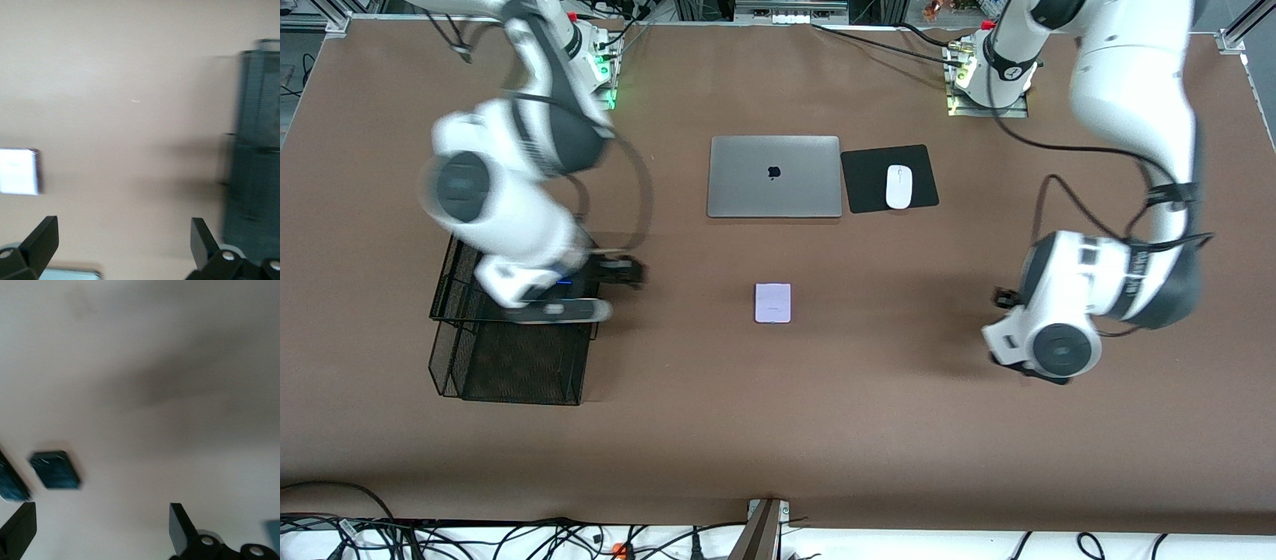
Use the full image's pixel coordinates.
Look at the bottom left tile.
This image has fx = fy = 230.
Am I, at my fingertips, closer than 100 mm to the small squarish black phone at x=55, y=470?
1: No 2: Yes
1: No
